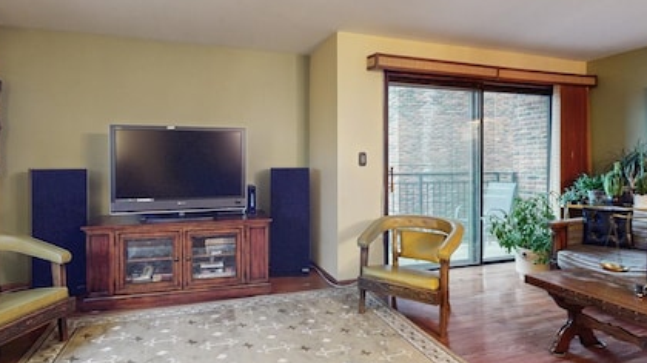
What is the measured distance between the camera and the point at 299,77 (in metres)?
4.34

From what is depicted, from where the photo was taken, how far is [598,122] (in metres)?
4.73

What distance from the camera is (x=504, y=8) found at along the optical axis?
308cm

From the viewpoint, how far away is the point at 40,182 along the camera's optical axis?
3.14m

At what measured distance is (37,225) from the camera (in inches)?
124

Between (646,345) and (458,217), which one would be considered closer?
(646,345)

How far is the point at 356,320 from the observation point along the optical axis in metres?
2.99

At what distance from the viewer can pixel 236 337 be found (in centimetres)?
267

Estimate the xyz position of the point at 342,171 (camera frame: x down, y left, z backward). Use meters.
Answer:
(-0.11, -0.17, -3.71)

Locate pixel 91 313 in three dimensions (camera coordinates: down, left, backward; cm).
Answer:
(107, 192, -303)

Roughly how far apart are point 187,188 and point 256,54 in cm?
172

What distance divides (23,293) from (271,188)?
2.19 metres

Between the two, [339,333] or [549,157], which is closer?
[339,333]

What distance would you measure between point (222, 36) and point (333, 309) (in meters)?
2.78

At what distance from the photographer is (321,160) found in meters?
4.06

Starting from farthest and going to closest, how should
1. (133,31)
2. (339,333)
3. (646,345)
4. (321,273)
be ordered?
(321,273) > (133,31) > (339,333) > (646,345)

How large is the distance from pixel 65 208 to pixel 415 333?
10.2 ft

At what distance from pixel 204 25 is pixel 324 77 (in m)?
1.30

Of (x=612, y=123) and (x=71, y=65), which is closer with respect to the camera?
(x=71, y=65)

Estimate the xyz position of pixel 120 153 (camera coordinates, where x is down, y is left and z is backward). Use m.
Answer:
(-0.26, 1.84, -3.27)

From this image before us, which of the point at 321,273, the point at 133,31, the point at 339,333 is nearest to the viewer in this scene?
the point at 339,333

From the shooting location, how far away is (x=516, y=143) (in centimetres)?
470

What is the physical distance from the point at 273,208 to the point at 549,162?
11.3 feet
